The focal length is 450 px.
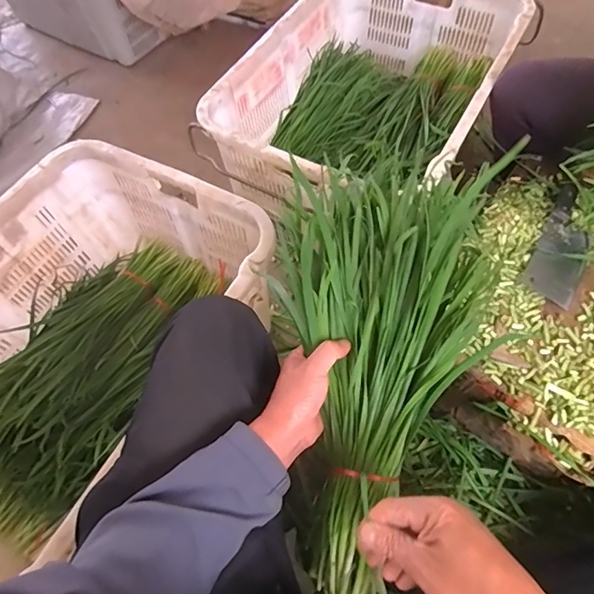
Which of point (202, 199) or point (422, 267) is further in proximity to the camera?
point (202, 199)

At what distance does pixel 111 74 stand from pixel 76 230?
3.121ft

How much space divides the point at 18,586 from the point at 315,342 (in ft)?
1.09

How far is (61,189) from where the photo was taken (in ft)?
2.73

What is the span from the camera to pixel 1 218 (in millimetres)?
759

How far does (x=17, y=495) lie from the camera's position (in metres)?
0.76

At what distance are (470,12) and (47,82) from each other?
1.37m

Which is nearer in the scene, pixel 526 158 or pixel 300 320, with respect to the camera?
pixel 300 320

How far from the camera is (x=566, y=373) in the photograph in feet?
2.09

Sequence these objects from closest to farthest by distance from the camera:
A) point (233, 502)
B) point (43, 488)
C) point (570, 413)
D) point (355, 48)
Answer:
point (233, 502), point (570, 413), point (43, 488), point (355, 48)

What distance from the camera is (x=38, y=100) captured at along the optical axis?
1.44m

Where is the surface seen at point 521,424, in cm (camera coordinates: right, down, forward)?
(32.8, 18.5, 65.7)

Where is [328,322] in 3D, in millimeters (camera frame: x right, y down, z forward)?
(36, 28, 514)

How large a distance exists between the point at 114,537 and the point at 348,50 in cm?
123.3

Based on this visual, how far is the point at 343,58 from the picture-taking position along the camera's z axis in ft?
3.86

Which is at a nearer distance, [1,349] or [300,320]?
[300,320]

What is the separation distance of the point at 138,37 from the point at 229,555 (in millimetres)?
1620

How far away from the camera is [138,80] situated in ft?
5.05

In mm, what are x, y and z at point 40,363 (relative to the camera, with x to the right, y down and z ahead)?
(-454, 117, 795)

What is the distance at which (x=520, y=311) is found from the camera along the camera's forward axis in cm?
68.9

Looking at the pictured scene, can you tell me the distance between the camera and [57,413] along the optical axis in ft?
2.51

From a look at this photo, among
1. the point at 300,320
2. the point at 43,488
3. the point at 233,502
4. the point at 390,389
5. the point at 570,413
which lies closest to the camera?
the point at 233,502

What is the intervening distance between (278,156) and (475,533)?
0.64 m
